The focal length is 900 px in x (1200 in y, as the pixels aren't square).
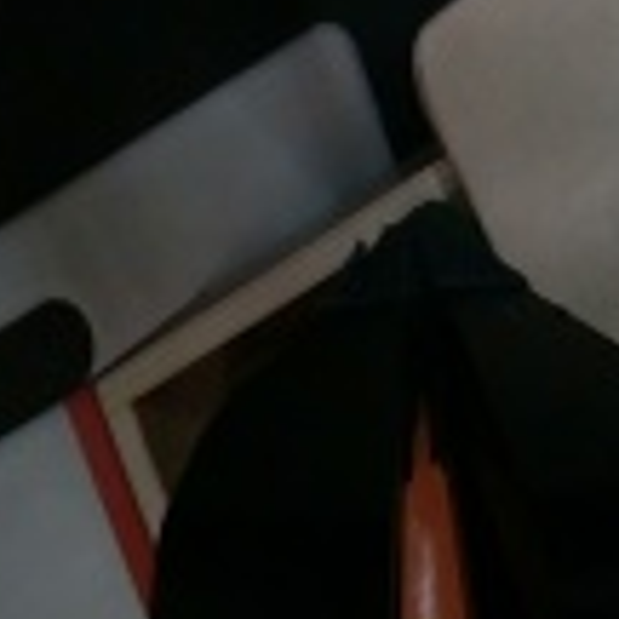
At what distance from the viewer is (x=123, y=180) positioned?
261 mm

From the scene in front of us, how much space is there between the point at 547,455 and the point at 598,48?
0.077 m

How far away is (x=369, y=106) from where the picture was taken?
25.0 centimetres

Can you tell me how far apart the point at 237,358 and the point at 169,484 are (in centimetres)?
2.2

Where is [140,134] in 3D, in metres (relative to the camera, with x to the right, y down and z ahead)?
(-0.048, -0.038, 0.259)

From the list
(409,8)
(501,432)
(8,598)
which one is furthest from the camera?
(8,598)

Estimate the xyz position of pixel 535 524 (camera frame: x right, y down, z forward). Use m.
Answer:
(0.019, 0.013, 0.076)

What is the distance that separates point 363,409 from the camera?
92 millimetres

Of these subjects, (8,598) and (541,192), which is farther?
(8,598)

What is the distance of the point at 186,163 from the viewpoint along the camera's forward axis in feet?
0.847

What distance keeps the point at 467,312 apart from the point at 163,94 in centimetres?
16.7

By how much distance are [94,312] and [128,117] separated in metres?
0.044

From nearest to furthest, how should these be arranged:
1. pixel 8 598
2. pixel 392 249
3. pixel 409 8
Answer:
pixel 392 249
pixel 409 8
pixel 8 598

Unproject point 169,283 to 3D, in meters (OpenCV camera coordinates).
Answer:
(-0.040, -0.006, 0.263)

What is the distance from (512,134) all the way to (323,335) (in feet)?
0.181

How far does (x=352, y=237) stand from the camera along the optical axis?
16.4 centimetres

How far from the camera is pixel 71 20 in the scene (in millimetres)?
258

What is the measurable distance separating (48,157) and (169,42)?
0.043m

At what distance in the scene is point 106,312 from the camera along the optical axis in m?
0.267

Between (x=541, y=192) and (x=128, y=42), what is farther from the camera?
(x=128, y=42)

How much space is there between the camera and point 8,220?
26.7 centimetres

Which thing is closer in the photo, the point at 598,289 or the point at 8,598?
the point at 598,289

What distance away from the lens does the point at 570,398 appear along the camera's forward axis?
89 mm
